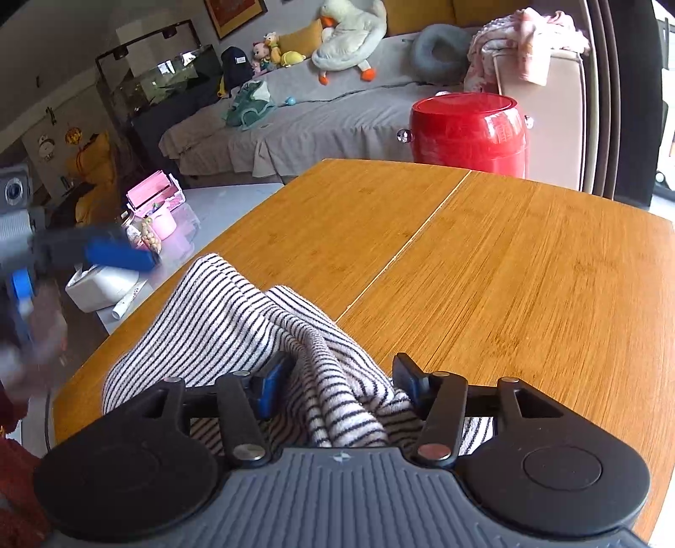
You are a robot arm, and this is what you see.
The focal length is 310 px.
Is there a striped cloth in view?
Yes, there is.
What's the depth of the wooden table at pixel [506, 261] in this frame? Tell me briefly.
Approximately 0.8 ft.
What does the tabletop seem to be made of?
Wood or bamboo
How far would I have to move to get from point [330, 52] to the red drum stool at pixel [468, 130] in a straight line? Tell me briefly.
~4.5 ft
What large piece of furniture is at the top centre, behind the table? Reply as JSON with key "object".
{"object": "sofa"}
